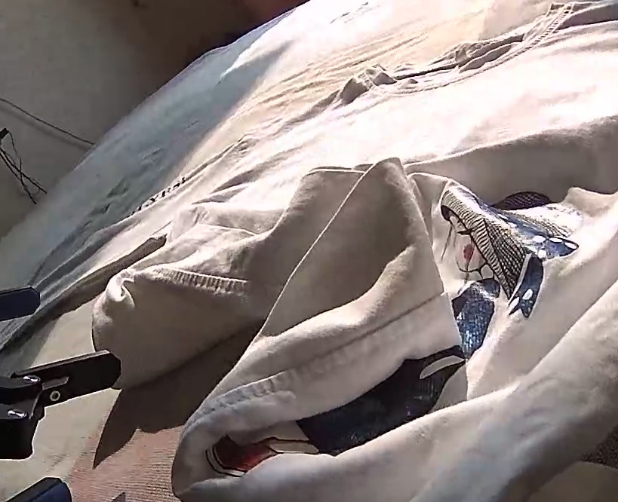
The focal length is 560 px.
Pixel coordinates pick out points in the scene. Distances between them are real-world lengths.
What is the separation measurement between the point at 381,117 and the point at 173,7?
103.97 inches

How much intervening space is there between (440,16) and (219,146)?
0.284m

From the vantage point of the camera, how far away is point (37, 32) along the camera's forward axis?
209.4 cm

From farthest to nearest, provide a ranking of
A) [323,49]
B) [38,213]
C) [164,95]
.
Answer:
1. [164,95]
2. [38,213]
3. [323,49]

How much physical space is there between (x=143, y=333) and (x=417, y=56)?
0.365m

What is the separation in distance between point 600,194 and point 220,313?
175mm

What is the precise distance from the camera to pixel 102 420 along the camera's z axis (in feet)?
0.948

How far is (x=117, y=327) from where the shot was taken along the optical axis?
269mm

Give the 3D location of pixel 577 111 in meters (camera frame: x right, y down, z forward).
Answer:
(0.139, -0.077, 0.263)

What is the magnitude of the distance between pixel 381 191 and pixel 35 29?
2.434 m

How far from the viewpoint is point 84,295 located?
1.533 ft

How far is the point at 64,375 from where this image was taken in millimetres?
219

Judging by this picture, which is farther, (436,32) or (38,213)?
(38,213)

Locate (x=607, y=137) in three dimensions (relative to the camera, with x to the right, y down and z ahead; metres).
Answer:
(0.129, -0.054, 0.216)

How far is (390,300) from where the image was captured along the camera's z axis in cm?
16.3

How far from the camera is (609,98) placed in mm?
256

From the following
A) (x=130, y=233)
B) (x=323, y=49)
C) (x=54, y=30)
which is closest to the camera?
(x=130, y=233)

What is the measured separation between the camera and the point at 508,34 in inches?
15.77

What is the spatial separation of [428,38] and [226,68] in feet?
2.371

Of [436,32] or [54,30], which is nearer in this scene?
[436,32]

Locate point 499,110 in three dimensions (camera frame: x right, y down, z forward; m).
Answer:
(0.112, -0.086, 0.312)

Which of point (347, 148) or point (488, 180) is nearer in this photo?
point (488, 180)

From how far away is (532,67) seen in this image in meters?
0.336
